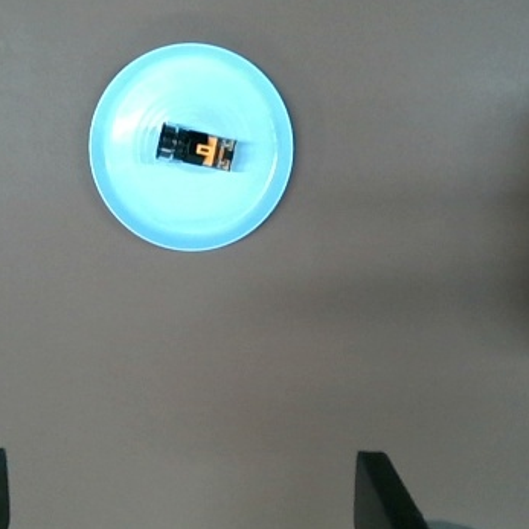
- How far is it, along the gripper's heading, from the fingertips to the blue plate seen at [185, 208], in m?
- About 0.405 m
- To aim straight at the blue plate, how far up or down in the gripper frame should the gripper travel, in m?
- 0.077 m up
